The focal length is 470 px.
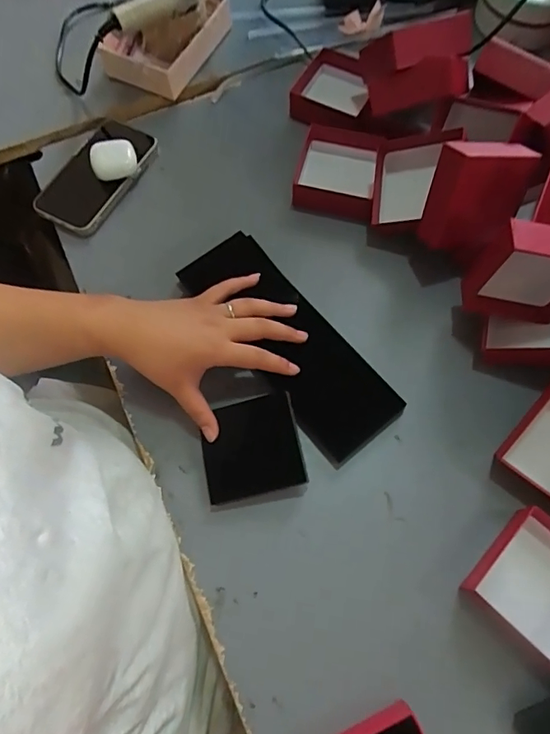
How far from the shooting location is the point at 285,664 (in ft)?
1.185

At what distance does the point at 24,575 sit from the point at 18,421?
0.281 ft

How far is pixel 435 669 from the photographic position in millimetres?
352

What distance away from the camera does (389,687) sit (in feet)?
1.148

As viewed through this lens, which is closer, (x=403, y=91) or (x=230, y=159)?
(x=403, y=91)

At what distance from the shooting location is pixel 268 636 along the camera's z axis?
1.216 feet

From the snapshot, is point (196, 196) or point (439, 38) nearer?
point (439, 38)

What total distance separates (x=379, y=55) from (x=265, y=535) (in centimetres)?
49.3

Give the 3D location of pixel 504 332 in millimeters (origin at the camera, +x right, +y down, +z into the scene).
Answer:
(225, -33, 452)

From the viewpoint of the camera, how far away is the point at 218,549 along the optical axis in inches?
15.66

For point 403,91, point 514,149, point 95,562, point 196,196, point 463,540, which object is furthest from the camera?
point 196,196

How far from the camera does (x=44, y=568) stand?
24.9cm

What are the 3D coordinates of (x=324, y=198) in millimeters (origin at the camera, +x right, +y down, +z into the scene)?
(54, -180, 509)

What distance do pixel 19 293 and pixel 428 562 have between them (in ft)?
1.348

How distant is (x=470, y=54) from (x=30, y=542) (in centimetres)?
65.3

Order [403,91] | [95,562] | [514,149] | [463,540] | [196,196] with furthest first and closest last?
[196,196] > [403,91] > [514,149] > [463,540] > [95,562]

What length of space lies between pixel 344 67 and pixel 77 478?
1.869 ft

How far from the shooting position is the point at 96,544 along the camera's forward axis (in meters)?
0.292

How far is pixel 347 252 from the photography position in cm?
52.4

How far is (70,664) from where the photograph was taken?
237 millimetres

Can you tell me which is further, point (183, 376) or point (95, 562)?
point (183, 376)

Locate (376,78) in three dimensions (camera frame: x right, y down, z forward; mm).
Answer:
(111, -311, 519)

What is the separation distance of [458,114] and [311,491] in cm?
40.6
